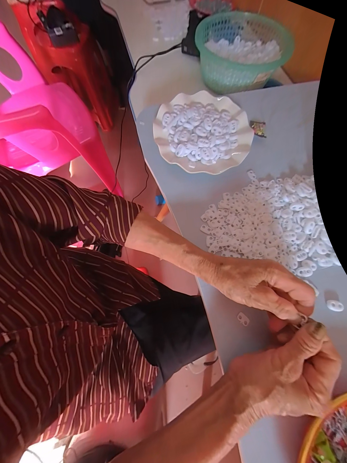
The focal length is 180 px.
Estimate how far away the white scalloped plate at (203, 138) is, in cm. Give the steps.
Opposite edges: (152, 132), (253, 132)
True size ≈ 18.7 cm
Size in pixels = 253 − 152 = 101 px
Distance from the camera = focal length × true size ÷ size in pixels = 180 × 18.7 ÷ 101 = 33.3 cm
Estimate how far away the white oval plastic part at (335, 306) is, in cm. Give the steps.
Opposite edges: (326, 303), (344, 308)
True size ≈ 2.8 cm
Size in pixels = √((344 − 326)² + (308 − 303)²) = 19 px
Distance from the camera = focal length × true size ÷ size in pixels = 180 × 2.8 ÷ 19 = 26.5 cm
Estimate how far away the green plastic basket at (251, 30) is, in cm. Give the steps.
Opposite edges: (195, 43), (294, 43)
True size ≈ 25.7 cm
Size in pixels = 294 − 195 = 99 px
Distance from the camera = focal length × true size ÷ size in pixels = 180 × 25.7 ÷ 99 = 46.7 cm
